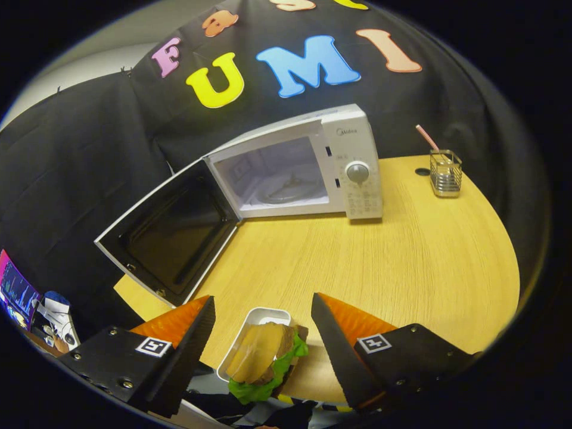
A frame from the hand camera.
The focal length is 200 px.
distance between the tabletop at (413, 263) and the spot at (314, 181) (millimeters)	359
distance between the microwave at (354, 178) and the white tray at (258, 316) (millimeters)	298
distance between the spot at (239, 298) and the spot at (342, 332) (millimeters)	284
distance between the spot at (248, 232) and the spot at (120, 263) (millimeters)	334
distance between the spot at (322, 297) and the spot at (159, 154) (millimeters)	1312
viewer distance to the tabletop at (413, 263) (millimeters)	259
